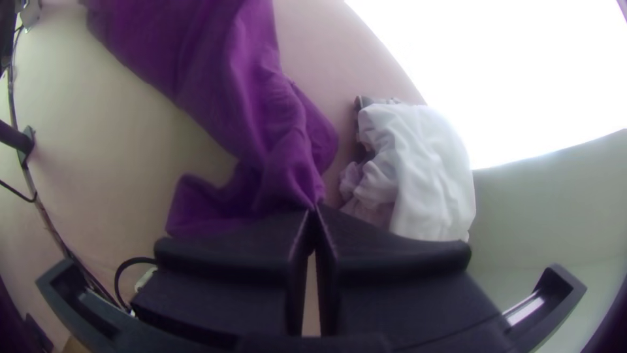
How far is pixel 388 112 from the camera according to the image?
0.32m

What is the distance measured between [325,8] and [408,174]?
412 millimetres

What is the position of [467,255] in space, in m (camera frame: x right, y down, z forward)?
(0.032, 0.022, 0.035)

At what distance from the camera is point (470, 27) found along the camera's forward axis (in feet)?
1.58

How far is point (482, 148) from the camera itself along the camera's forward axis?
690 millimetres

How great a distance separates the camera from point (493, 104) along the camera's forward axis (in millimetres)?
570

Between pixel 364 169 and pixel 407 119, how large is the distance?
116 mm

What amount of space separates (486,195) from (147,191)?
1146 mm

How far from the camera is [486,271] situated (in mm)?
1009

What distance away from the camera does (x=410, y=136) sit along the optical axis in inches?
11.71

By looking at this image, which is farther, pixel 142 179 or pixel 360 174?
pixel 360 174

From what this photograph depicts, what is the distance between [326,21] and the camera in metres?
0.44

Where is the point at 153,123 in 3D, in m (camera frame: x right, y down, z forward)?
(-0.213, -0.035, 0.242)

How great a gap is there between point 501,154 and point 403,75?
540 millimetres

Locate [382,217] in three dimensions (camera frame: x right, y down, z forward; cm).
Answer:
(9.5, 9.4, 29.4)

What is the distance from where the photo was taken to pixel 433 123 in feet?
1.17

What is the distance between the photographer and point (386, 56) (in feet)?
1.67

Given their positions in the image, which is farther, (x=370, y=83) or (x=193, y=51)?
(x=370, y=83)

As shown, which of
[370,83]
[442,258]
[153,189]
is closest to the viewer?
[442,258]

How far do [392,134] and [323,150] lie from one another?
9.8 cm

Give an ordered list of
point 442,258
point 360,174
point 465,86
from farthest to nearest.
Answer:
point 465,86 > point 360,174 > point 442,258

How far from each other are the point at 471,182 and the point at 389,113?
204 mm
